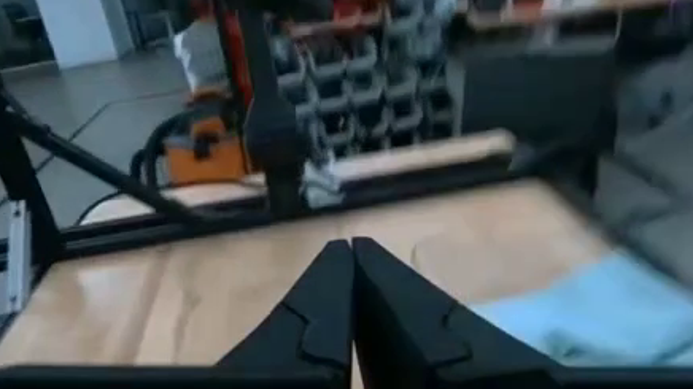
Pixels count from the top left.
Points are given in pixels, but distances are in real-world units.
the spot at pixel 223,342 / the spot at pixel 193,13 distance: 33 centimetres
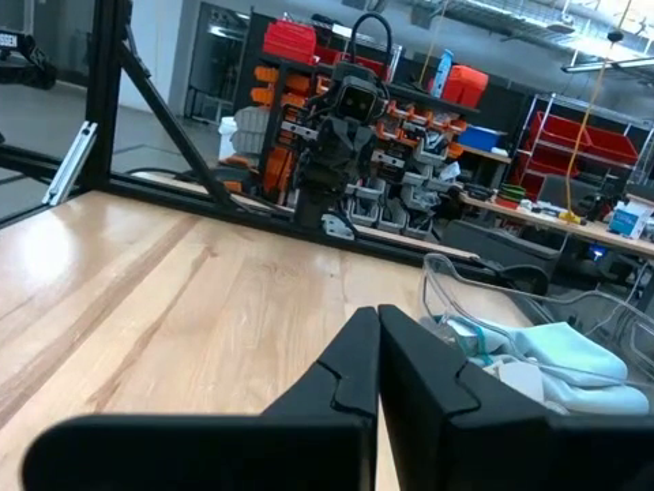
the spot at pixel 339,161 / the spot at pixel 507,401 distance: 51 centimetres
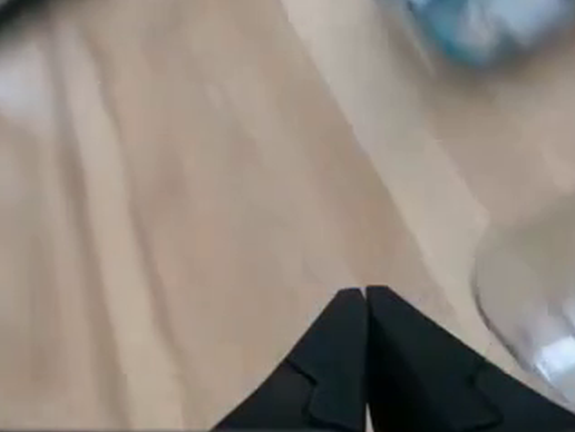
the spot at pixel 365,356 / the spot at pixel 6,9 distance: 76 centimetres
